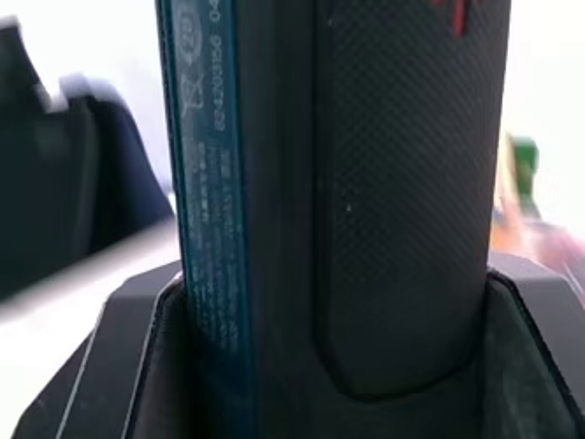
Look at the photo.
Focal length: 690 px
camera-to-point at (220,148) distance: 6.7 cm.
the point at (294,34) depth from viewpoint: 6.1 cm.
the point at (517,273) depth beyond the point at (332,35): 2.0 cm.
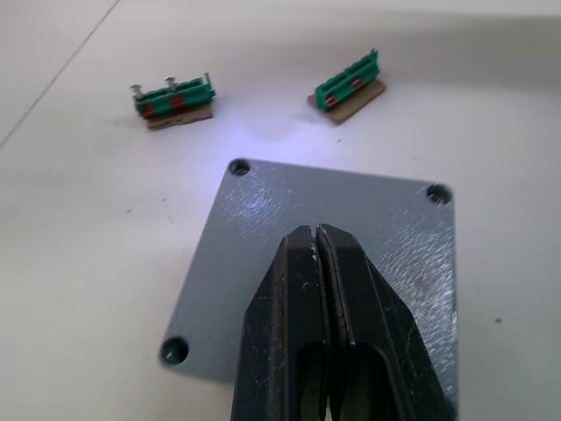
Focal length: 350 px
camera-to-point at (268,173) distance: 12.5 cm.
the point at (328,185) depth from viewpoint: 11.9 cm.
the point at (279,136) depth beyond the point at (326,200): 10.1 cm.
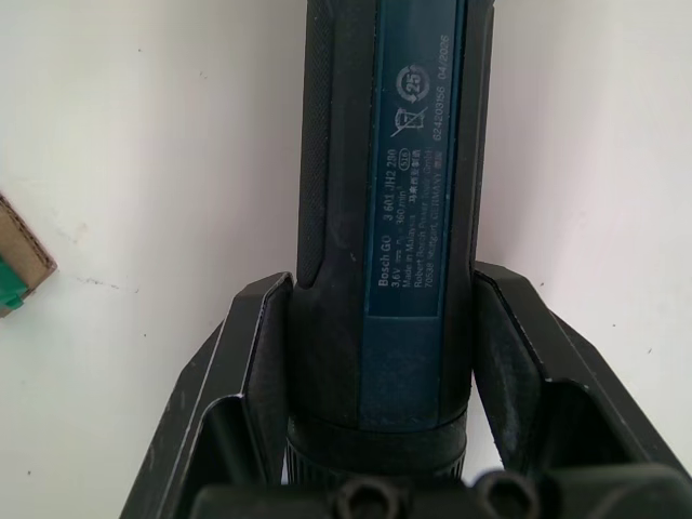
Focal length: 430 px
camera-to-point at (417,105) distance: 6.9 cm.
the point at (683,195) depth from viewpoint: 10.0 cm.
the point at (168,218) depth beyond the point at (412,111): 4.0 cm.
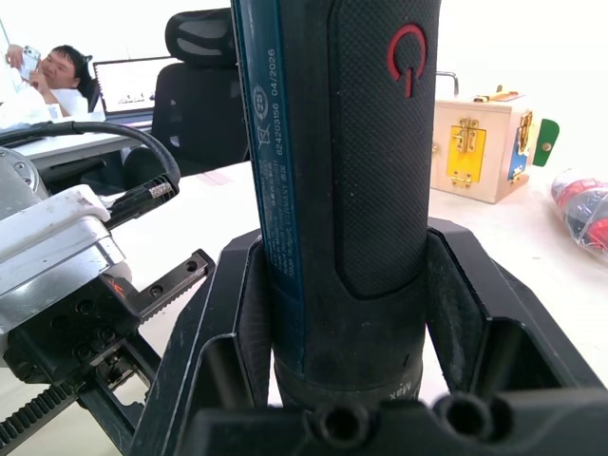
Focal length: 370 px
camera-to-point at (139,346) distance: 14.3 cm.
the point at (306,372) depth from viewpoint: 8.3 cm.
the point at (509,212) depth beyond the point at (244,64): 40.5 cm.
